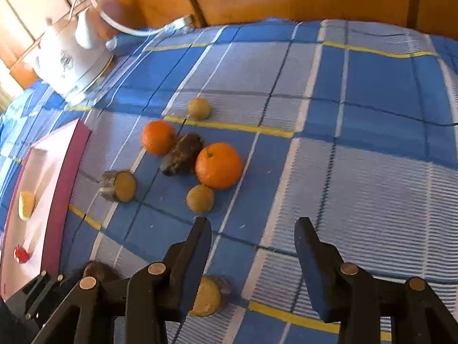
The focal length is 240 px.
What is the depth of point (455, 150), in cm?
17.2
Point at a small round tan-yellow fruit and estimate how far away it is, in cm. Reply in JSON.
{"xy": [200, 199], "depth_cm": 19.7}
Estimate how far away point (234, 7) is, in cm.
37.0
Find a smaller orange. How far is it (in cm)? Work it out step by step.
Location: (159, 135)
Edge pixels: (150, 153), (166, 122)
Size in pixels = √((166 - 150)² + (153 - 122)²) = 35 px
Actual size ≈ 3.6 cm
Depth = focal length × actual size / size in pixels = 240 × 3.6 / 35 = 24.7 cm
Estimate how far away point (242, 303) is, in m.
0.159
